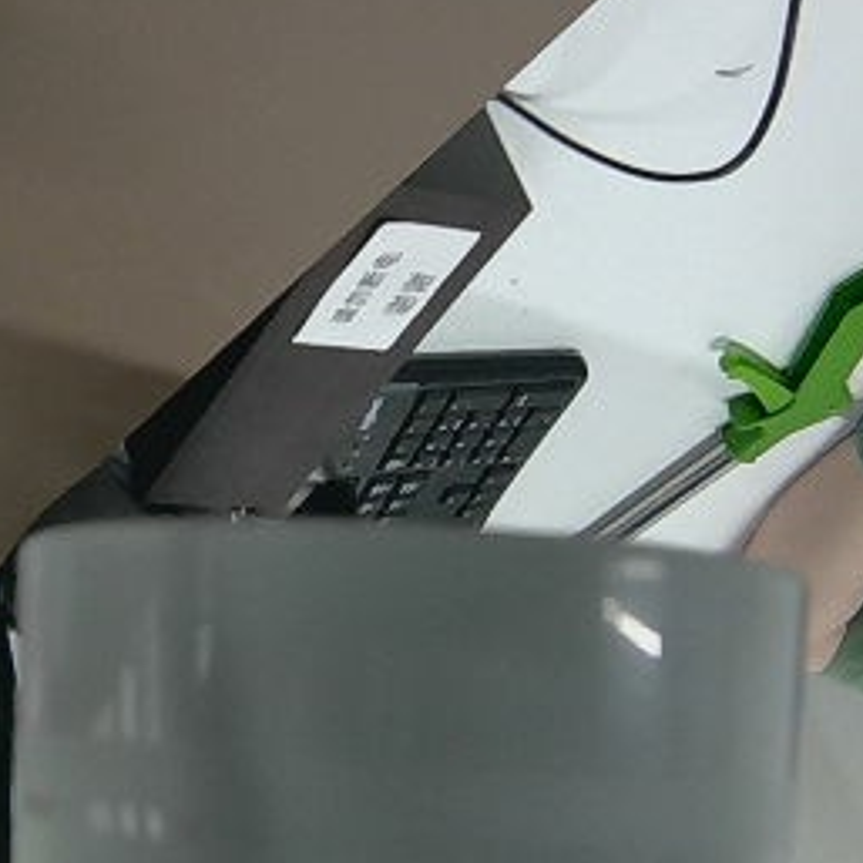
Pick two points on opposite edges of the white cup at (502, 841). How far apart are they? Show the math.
Physical span ≈ 6.3 cm
Edges: (15, 841), (787, 841)
Span in the image = 787 - 15 = 772 px
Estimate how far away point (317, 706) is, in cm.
11.3
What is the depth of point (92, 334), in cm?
56.4
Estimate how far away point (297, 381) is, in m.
0.69
